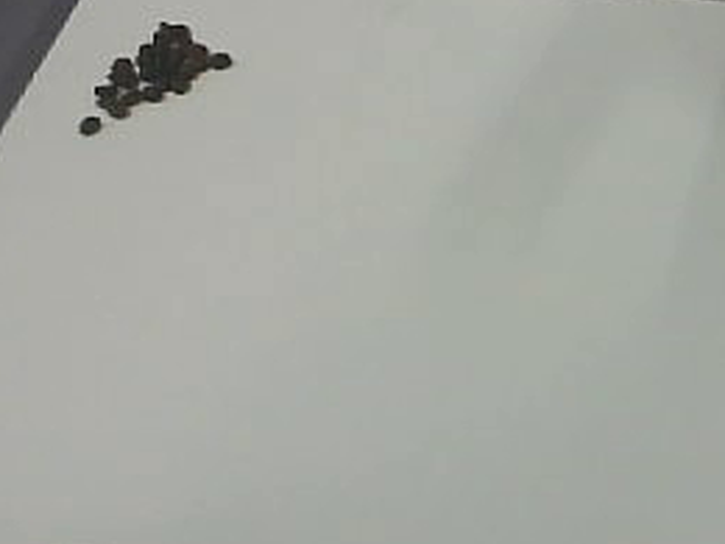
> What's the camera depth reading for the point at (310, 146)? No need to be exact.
Around 58 cm.
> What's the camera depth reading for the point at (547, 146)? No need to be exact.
Around 57 cm.
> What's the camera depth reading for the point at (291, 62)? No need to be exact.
Around 63 cm.
